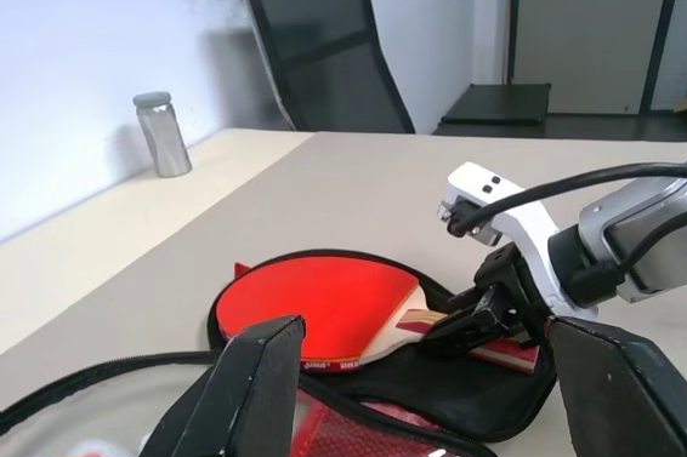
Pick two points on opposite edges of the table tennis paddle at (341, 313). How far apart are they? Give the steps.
Real size ≈ 17.2 cm
Endpoints: (215, 313), (436, 313)
Apparent size = 436 − 215 = 221 px
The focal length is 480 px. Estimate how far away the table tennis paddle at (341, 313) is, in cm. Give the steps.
Distance from the camera = focal length × real size ÷ apparent size = 480 × 17.2 ÷ 221 = 37.4 cm
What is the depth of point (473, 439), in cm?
27.4
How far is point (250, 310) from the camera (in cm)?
38.1
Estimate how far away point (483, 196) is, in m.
0.261
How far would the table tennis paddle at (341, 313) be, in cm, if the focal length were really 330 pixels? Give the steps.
Distance from the camera = focal length × real size ÷ apparent size = 330 × 17.2 ÷ 221 = 25.7 cm
